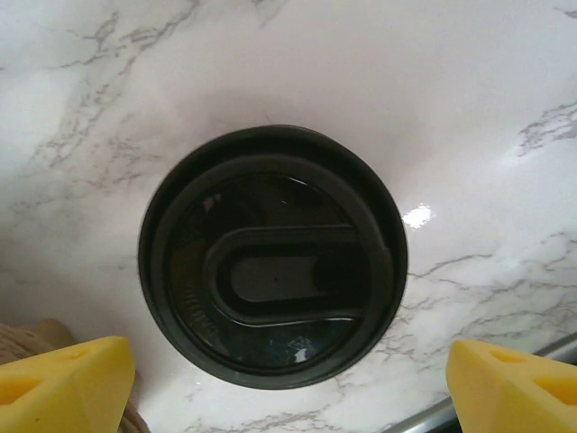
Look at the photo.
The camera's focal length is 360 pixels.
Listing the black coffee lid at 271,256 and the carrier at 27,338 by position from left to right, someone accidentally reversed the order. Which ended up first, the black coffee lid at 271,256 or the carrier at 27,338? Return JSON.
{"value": "the black coffee lid"}
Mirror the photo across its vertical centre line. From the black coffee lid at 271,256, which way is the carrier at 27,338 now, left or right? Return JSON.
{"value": "right"}
